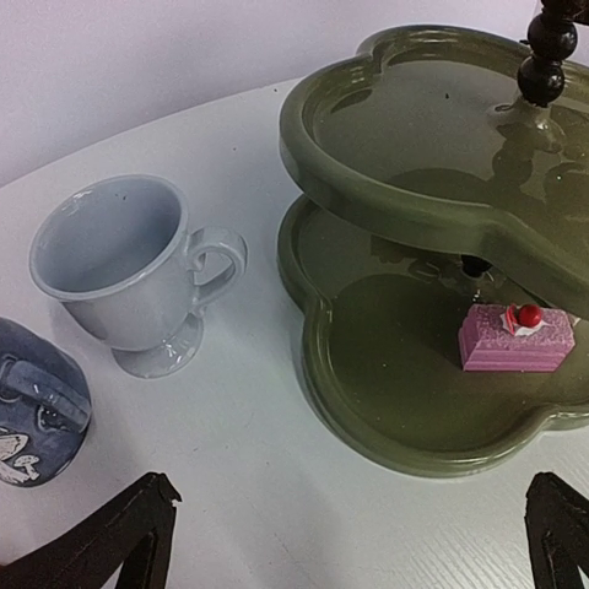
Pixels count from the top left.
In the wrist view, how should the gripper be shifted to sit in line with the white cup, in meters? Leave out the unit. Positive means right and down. [-0.138, -0.003]
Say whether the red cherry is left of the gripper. No.
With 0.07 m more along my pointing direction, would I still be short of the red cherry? Yes.
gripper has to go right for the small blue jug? No.
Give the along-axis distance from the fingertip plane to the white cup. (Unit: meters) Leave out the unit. 0.151
